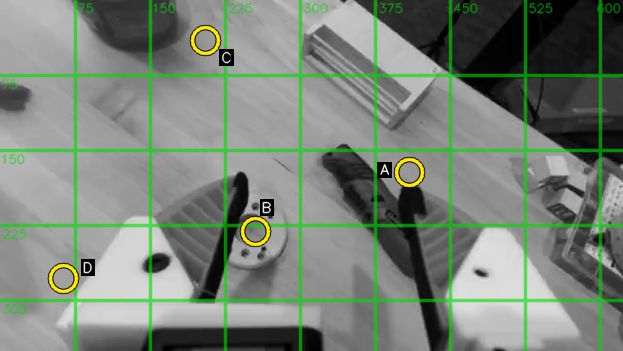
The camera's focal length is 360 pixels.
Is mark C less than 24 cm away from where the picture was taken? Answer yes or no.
no
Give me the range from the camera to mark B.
approximately 43.8 cm
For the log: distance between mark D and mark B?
approximately 21.0 cm
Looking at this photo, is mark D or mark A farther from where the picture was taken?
mark A
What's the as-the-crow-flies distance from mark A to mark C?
approximately 36.2 cm
